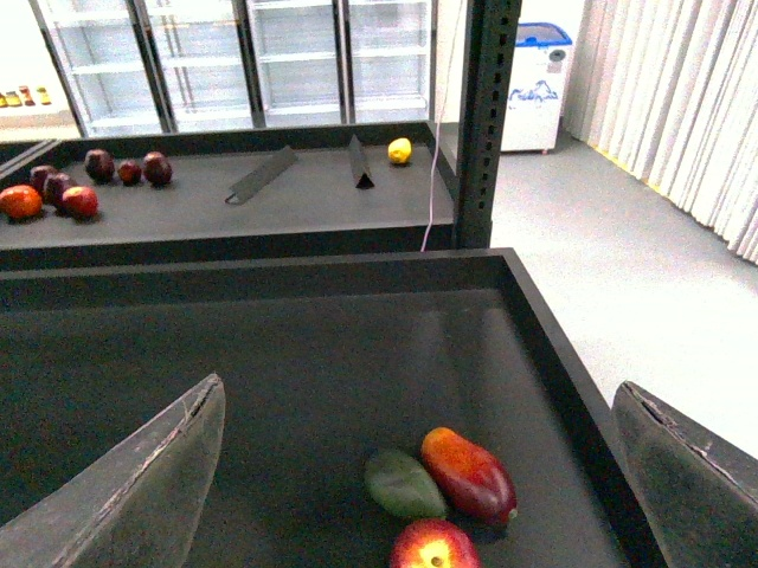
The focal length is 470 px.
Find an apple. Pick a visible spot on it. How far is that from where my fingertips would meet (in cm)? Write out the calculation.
Where the fingertips would meet: pixel (416, 395), depth ≈ 10.0 cm
Apple: pixel (435, 546), depth ≈ 40.7 cm
Ahead = object depth - fingertip depth = 40.7 - 10.0 = 30.7 cm
Right of the fingertips ≈ 4.1 cm
Down from the fingertips ≈ 20.1 cm
Total distance = √(ahead² + right² + down²) = √(30.7² + 4.1² + 20.1²) = 36.9 cm
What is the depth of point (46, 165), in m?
1.349
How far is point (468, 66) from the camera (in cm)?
69.4
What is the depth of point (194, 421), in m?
0.084
